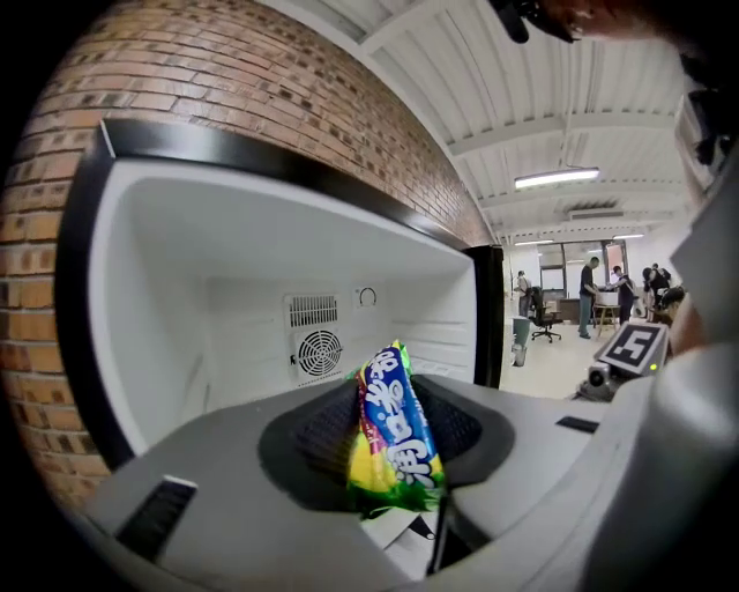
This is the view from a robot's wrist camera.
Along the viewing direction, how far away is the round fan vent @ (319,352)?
0.281 meters

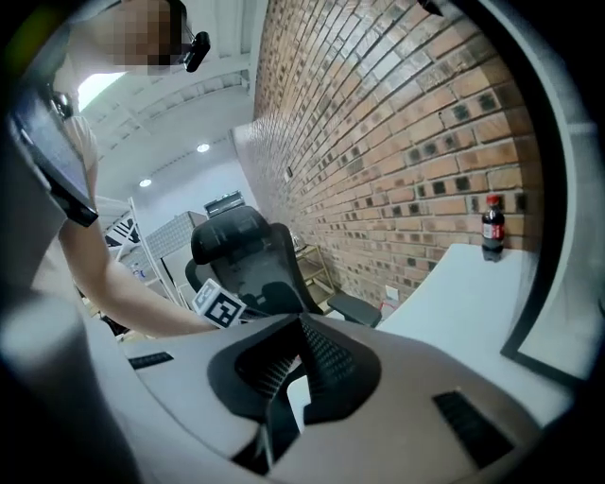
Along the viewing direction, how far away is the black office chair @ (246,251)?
0.609 meters

